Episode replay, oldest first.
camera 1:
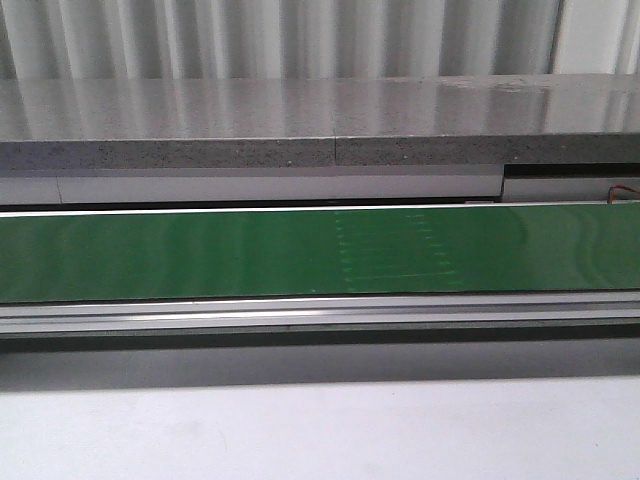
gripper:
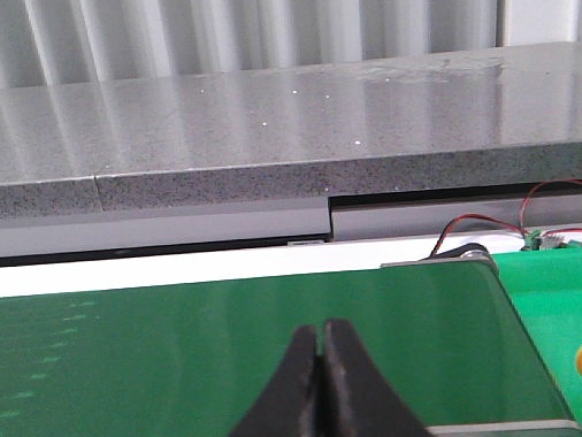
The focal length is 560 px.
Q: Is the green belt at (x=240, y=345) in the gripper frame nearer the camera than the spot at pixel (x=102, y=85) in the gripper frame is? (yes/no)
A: Yes
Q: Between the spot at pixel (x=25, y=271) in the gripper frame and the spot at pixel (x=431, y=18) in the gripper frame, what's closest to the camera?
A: Closer: the spot at pixel (x=25, y=271) in the gripper frame
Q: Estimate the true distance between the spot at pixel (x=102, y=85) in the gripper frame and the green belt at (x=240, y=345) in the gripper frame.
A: About 84.7 cm, straight-line.
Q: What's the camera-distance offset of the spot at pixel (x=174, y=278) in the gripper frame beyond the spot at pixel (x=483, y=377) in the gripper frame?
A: Approximately 28.7 cm.
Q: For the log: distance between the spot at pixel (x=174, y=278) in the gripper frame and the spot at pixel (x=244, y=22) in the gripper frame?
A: Looks like 61.7 cm.
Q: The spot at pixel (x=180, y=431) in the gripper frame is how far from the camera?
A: Somewhere near 27.5 cm.
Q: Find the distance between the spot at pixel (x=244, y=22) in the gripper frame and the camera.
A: The camera is 102.6 cm from the spot at pixel (x=244, y=22) in the gripper frame.
